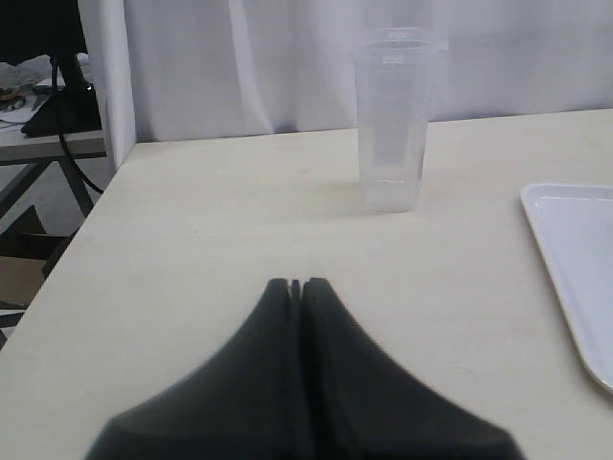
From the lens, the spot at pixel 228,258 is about 441 mm away.
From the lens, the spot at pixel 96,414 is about 311 mm away.
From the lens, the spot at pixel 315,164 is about 591 mm away.
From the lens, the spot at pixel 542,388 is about 305 mm away.
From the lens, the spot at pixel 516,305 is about 368 mm away.
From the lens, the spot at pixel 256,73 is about 625 mm away.
